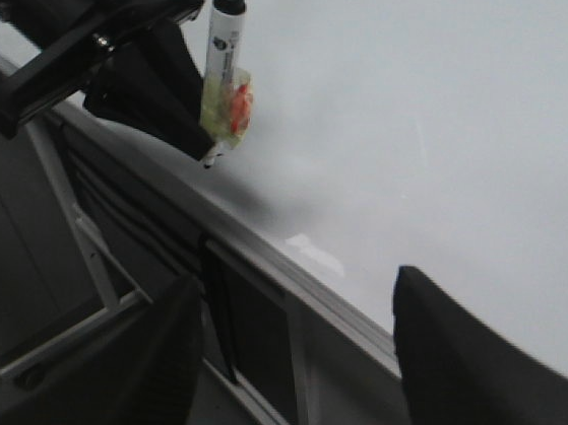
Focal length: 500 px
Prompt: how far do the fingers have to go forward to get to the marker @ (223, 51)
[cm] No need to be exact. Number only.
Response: 15

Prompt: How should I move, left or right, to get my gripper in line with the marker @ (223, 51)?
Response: left

